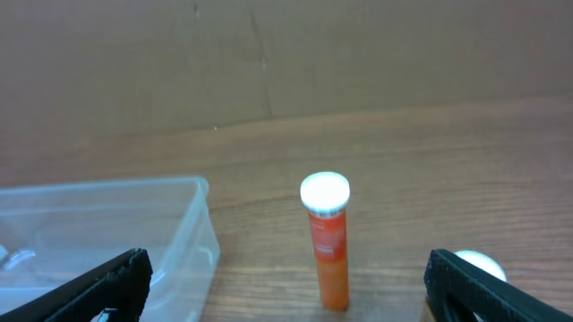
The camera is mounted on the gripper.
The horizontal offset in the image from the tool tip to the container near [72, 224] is 27.1 cm left.
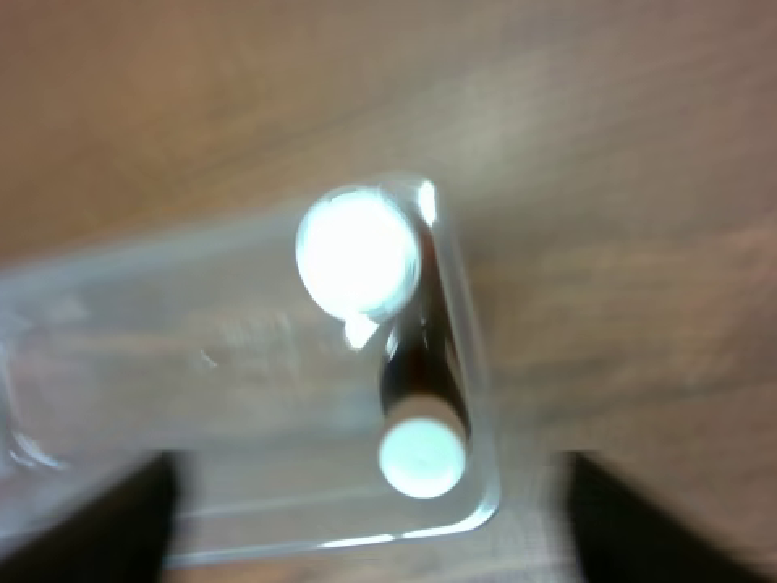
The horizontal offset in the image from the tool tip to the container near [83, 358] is 17.7 cm left.
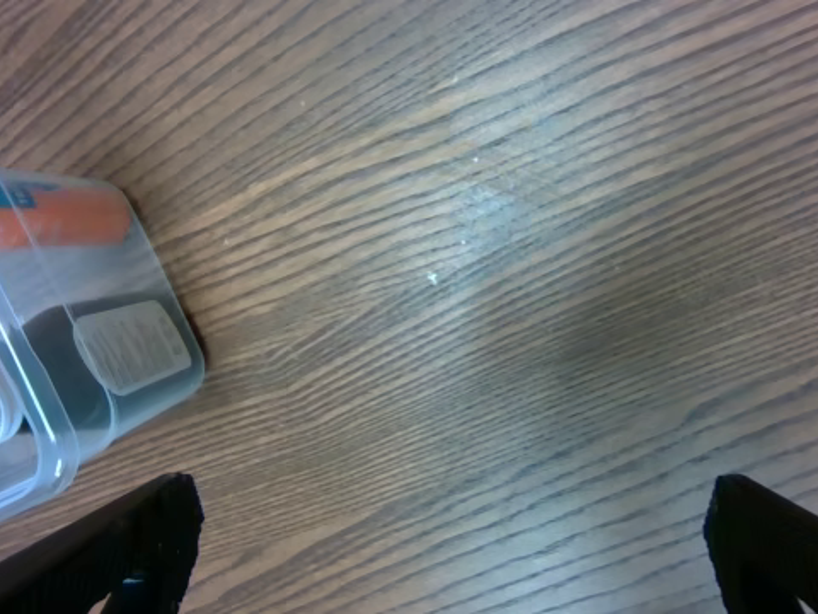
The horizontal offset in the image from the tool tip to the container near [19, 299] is 14.4 cm left.
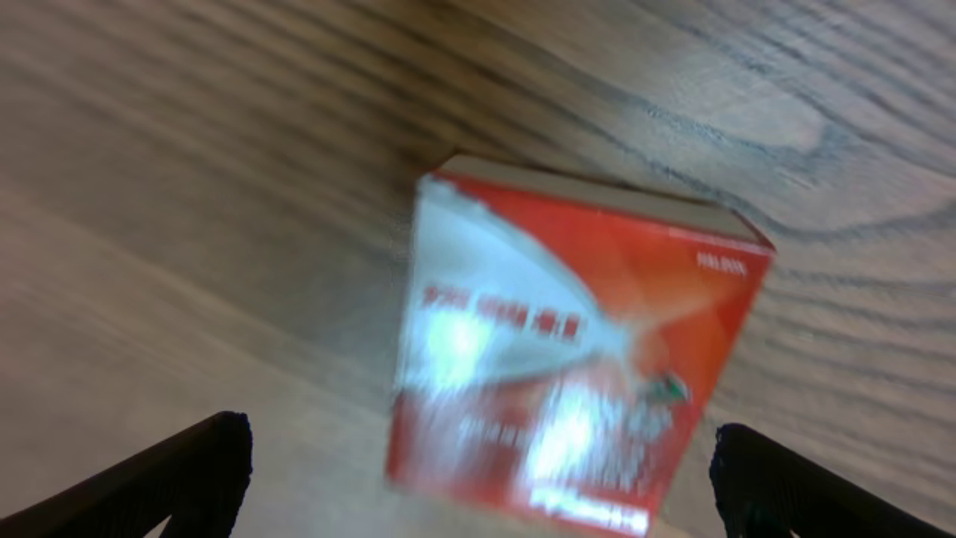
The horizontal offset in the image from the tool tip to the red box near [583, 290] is 2.3 cm right.
